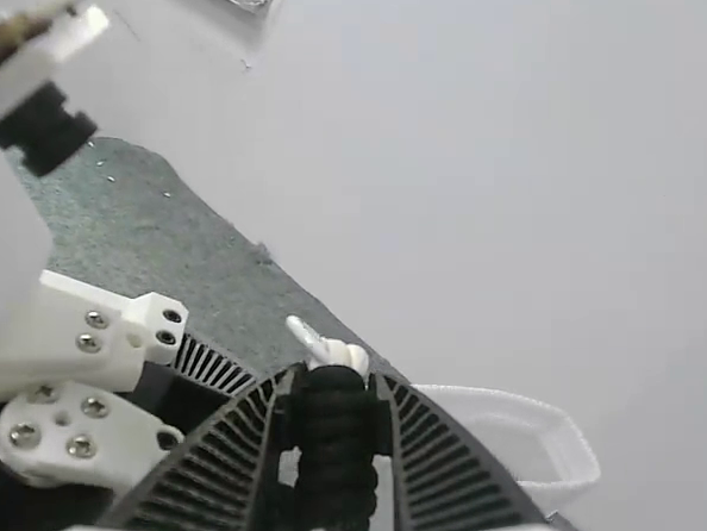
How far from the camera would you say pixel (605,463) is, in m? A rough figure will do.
It's about 0.44 m away.
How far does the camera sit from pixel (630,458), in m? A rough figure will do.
Roughly 0.43 m from the viewpoint.
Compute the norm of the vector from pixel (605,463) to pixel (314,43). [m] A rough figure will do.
Close to 0.47 m.
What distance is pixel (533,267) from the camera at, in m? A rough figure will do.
Close to 0.46 m.
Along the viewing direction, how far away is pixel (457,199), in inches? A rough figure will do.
The depth is 19 in.
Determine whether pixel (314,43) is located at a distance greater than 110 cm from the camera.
No
